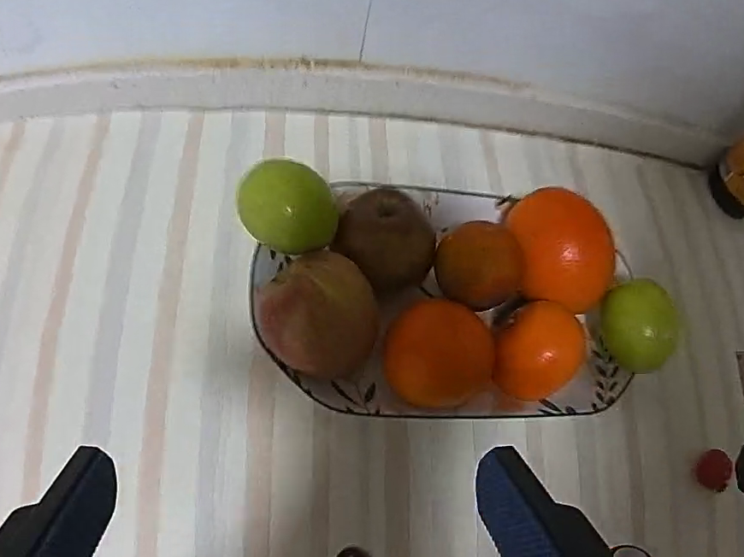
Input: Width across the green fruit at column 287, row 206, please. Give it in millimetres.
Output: 59 mm
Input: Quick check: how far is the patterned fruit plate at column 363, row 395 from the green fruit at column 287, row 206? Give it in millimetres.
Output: 115 mm
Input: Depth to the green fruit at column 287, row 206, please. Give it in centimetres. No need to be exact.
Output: 28 cm
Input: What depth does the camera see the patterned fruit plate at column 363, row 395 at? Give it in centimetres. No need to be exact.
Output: 30 cm
